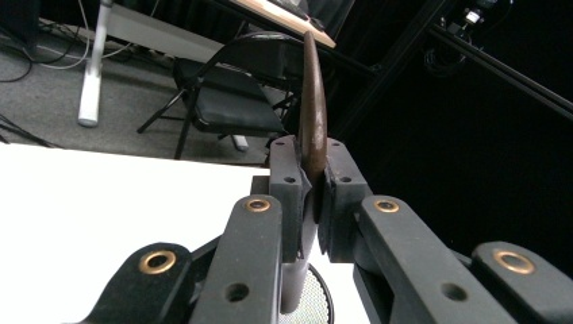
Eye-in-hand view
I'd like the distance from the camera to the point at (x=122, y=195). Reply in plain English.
Looks like 35.9 cm.
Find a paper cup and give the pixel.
I can't find the paper cup in this picture.
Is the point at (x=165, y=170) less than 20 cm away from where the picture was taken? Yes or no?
No.
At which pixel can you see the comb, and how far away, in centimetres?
I can't tell, because I don't see any comb.
